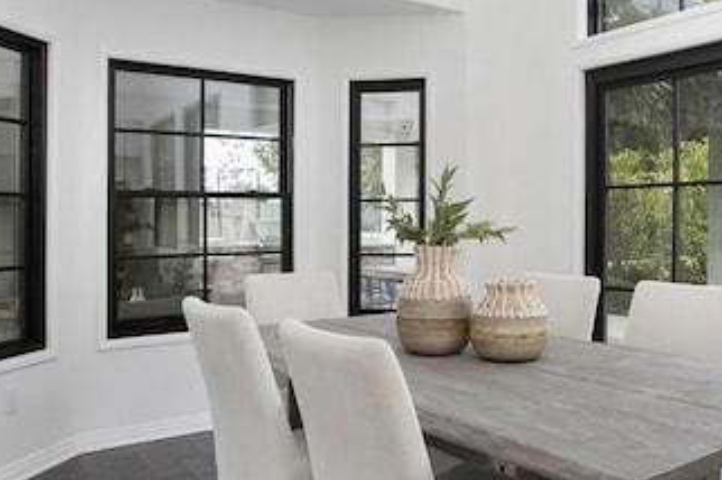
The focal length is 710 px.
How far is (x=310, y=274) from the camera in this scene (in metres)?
3.26

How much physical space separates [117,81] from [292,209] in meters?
1.21

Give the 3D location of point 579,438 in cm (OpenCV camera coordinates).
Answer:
(43, 38, 134)

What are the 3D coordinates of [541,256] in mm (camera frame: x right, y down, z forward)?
(1089, 99, 4119)

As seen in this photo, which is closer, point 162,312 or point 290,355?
point 290,355

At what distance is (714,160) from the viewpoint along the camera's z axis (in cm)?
326

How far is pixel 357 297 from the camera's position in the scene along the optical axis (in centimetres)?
454

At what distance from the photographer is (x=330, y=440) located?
152cm

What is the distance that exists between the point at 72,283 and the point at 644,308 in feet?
9.20

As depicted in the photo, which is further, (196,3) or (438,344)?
(196,3)

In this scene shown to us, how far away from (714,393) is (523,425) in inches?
21.5

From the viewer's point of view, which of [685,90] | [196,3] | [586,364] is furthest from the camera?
[196,3]

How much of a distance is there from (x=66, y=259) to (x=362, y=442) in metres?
2.79

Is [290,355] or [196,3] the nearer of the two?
[290,355]

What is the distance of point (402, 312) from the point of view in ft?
7.35

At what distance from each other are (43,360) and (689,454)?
3.20m

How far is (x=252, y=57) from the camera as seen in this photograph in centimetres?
427

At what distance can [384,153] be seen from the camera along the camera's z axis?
450cm

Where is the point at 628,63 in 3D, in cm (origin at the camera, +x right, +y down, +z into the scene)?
(145, -95, 360)

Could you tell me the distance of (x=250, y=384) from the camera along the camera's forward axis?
194 centimetres

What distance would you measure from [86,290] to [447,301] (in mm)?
2369

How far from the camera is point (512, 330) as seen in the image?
1.99 meters

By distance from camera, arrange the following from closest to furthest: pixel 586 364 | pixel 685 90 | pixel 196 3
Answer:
pixel 586 364
pixel 685 90
pixel 196 3
